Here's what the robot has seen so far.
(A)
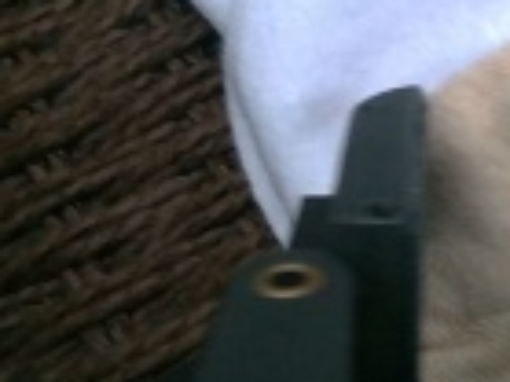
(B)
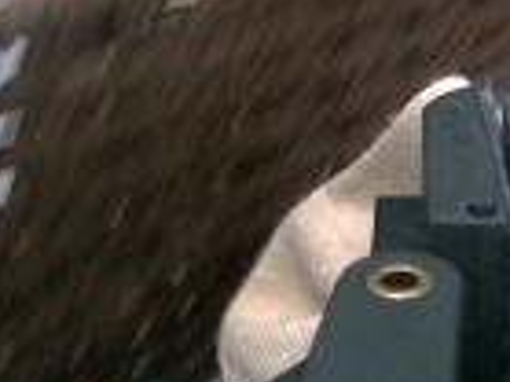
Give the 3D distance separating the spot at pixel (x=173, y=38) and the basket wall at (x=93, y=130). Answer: 1.8 centimeters
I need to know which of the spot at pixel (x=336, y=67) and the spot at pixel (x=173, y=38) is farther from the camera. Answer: the spot at pixel (x=336, y=67)
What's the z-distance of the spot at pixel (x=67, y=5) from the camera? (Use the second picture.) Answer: 11.1 centimeters
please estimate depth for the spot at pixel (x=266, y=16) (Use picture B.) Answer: 13.5 centimeters
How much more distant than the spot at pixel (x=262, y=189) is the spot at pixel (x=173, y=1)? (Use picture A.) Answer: 3.2 centimeters
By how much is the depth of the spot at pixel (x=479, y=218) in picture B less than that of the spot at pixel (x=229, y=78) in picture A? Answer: 5.3 centimeters
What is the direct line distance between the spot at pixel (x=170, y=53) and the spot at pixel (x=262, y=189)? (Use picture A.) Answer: 4.3 centimeters
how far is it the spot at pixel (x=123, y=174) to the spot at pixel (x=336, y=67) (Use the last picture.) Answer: 4.7 centimeters
